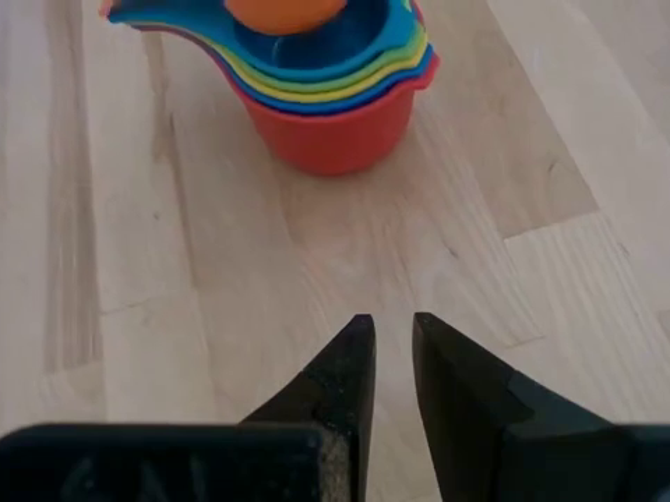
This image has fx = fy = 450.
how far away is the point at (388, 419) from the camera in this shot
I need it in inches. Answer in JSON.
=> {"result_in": 7.1}
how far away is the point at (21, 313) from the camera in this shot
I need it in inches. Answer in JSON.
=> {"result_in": 8.5}
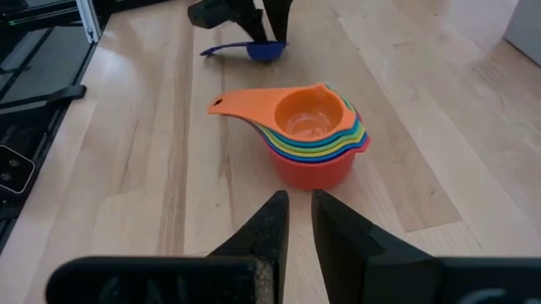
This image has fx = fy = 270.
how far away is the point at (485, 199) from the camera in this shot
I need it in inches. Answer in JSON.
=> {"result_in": 9.0}
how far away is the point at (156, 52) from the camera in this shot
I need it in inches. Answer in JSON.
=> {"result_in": 17.5}
